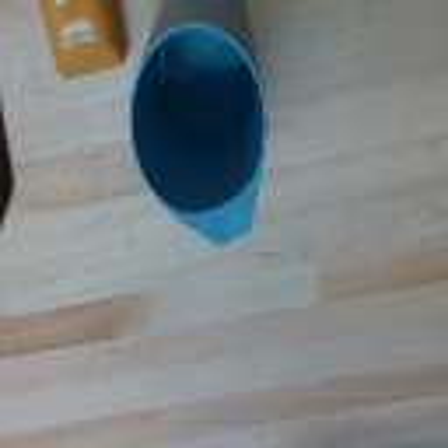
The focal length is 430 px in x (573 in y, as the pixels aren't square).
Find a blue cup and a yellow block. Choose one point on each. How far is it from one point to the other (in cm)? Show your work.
Blue cup: pixel (197, 113), depth ~ 34.3 cm
Yellow block: pixel (82, 36), depth ~ 28.8 cm
Offset in the image plane ~ 7.8 cm
Depth offset = 34.3 - 28.8 = 5.5 cm
Straight-line distance = sqrt(offset in the image plane**2 + depth offset**2) = sqrt(7.8**2 + 5.5**2) = 9.5 cm
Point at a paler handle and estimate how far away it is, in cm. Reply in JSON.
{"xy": [232, 215], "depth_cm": 26.6}
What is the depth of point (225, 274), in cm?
39.4
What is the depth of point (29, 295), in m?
0.400
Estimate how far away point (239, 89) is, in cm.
33.5
